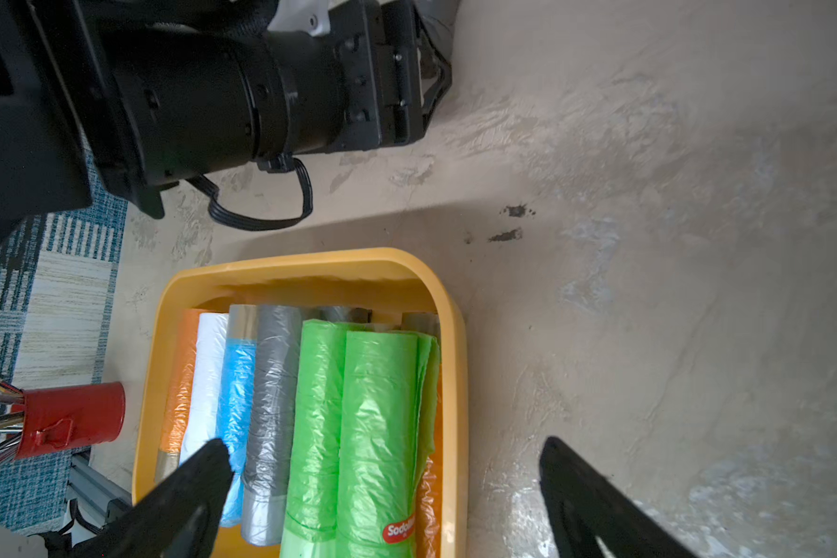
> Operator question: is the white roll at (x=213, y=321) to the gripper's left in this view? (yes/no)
Yes
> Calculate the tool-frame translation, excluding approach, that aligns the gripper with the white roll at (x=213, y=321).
You'd move 15.3 cm to the left and 6.9 cm down.
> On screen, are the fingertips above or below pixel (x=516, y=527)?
In the shot, the fingertips are above pixel (x=516, y=527).
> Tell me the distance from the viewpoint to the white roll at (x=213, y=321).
It's 28.4 cm away.
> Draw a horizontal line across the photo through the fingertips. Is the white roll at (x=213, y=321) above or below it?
In the photo, the white roll at (x=213, y=321) is above the fingertips.
